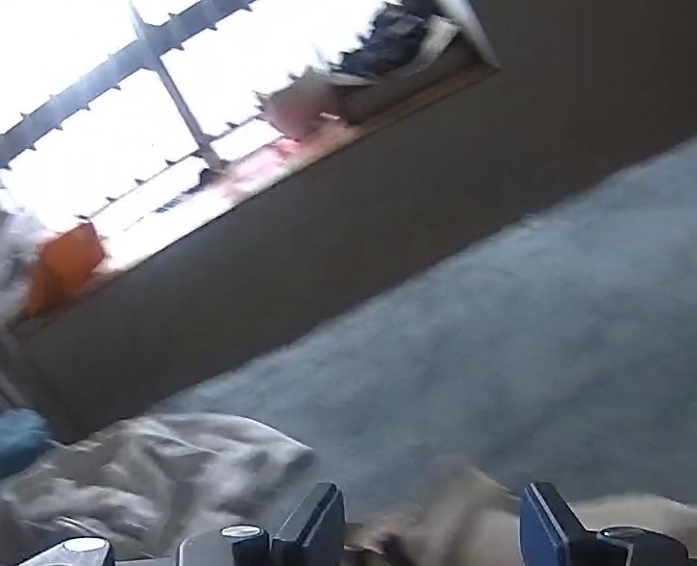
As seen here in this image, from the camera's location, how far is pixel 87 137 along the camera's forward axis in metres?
2.354

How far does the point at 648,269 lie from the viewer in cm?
72.2

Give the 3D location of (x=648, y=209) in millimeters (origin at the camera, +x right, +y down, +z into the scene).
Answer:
(376, -97, 849)

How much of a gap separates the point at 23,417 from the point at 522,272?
2.779 feet

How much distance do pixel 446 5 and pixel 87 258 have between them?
3.786 feet

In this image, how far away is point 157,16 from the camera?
86.92 inches

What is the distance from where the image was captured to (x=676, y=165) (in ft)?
3.032

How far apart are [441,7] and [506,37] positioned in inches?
14.71

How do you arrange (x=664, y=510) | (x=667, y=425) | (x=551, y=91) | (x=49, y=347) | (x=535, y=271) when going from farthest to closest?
1. (x=49, y=347)
2. (x=551, y=91)
3. (x=535, y=271)
4. (x=667, y=425)
5. (x=664, y=510)

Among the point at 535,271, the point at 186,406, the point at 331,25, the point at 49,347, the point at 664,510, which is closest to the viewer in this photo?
the point at 664,510

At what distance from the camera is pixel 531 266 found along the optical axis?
0.887m

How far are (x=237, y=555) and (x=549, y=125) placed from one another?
161.0 cm

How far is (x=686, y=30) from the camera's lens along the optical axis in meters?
1.454

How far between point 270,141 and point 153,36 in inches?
21.52

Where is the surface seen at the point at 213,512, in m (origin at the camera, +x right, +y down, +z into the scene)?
(-0.150, 0.245, 0.741)

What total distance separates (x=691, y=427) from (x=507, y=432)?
17.5 cm

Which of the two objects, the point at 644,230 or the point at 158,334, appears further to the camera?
the point at 158,334

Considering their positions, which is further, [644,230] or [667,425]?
[644,230]

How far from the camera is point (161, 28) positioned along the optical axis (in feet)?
7.280

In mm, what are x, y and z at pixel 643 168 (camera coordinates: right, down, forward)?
(424, -172, 972)

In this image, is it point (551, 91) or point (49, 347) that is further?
point (49, 347)

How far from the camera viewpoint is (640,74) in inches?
59.28

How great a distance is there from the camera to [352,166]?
1.638 m
